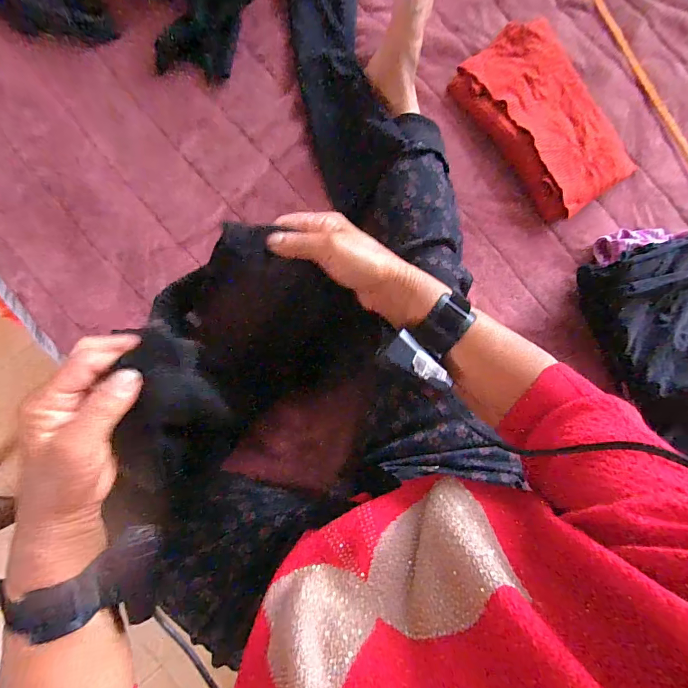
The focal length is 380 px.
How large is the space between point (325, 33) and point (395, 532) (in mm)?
753

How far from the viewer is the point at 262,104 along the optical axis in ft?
2.101

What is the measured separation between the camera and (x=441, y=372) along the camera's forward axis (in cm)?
33.3

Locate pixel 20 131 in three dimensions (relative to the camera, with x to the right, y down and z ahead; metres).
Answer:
(-0.497, -0.325, 0.599)

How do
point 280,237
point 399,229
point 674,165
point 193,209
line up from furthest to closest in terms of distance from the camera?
point 674,165 → point 193,209 → point 399,229 → point 280,237

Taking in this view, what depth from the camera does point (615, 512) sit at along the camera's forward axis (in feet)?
0.706

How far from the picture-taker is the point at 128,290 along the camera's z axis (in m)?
0.592

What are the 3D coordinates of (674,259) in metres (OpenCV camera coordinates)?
(0.488, -0.124, 0.567)

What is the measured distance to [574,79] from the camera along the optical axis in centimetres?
67.4

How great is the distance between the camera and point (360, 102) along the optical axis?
619mm

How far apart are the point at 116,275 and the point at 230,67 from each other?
388mm

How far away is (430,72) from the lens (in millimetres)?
673

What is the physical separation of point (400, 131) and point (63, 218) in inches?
21.00

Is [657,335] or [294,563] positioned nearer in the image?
[294,563]

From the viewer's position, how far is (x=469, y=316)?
13.08 inches

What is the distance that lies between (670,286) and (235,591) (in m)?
0.747

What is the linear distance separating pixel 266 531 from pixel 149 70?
0.728 metres

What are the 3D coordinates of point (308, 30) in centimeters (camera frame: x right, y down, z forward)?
(-5.8, -51.7, 65.2)

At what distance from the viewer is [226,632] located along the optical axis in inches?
17.39

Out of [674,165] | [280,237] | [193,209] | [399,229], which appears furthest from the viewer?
[674,165]

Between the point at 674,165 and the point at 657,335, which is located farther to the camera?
the point at 674,165

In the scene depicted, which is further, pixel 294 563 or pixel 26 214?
pixel 26 214

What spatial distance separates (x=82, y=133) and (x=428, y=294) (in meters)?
0.626
